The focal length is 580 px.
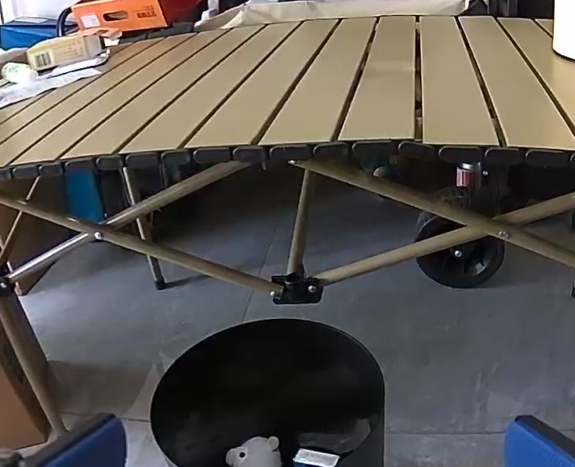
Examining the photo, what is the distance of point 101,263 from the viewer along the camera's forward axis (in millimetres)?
1295

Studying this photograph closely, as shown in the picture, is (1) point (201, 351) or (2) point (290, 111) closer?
(2) point (290, 111)

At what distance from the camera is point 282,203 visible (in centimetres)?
142.2

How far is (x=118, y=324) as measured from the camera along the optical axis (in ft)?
3.580

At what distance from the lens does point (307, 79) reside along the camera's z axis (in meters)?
0.573

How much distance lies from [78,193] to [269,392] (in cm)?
87.8

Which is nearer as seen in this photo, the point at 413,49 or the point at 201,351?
the point at 201,351

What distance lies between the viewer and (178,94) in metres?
0.592

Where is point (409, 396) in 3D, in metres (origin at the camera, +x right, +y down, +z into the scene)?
(0.181, 0.243, 0.834)

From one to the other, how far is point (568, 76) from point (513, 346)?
513 millimetres

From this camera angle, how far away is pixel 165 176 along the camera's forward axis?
109.4 cm

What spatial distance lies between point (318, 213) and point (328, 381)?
2.521 ft

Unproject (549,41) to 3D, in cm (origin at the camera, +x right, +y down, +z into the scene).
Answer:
(32.5, -24.9, 65.5)

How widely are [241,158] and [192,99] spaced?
0.168 meters

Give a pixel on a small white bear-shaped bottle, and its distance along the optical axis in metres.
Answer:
[254, 461], 0.629 metres

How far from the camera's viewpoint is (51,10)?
4.964ft

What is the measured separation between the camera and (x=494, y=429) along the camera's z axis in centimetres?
75.3

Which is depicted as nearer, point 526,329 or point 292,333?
point 292,333
